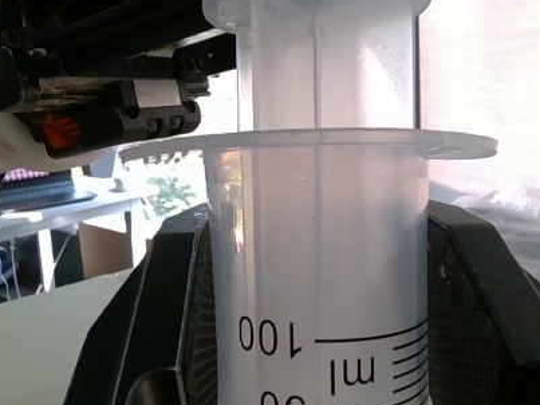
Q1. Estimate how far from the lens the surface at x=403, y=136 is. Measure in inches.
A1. 3.0 inches.

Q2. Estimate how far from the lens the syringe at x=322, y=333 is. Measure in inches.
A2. 3.1 inches.

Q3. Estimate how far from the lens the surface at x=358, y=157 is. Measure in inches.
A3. 3.0 inches.

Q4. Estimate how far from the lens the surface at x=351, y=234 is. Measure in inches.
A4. 3.0 inches.

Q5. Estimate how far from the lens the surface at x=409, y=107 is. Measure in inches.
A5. 3.4 inches.

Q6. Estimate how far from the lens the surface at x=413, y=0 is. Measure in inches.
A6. 3.3 inches.

